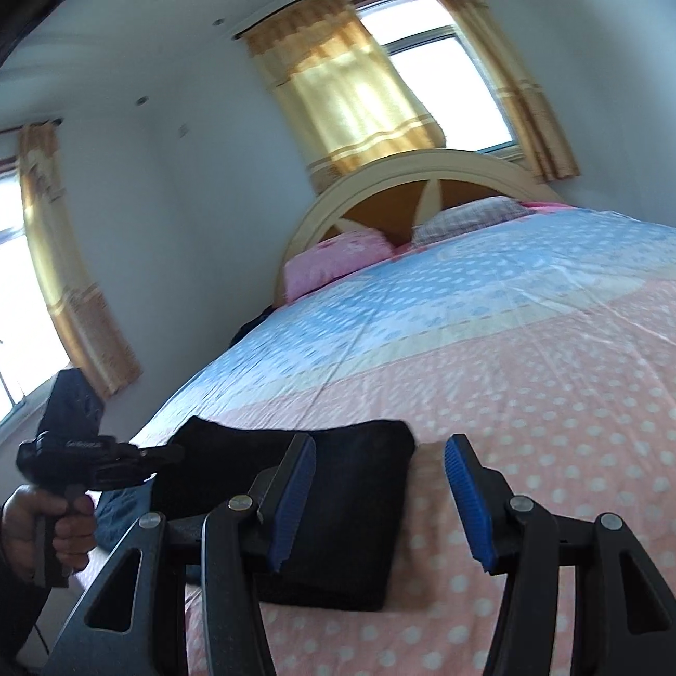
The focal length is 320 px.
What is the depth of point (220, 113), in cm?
158.8
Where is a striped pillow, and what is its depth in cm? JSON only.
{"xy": [488, 212], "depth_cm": 134.0}
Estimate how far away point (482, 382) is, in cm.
30.7
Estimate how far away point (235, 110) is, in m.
1.575
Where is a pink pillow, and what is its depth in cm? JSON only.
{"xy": [343, 254], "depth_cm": 149.7}
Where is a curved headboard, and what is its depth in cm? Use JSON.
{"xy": [395, 193], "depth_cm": 168.0}
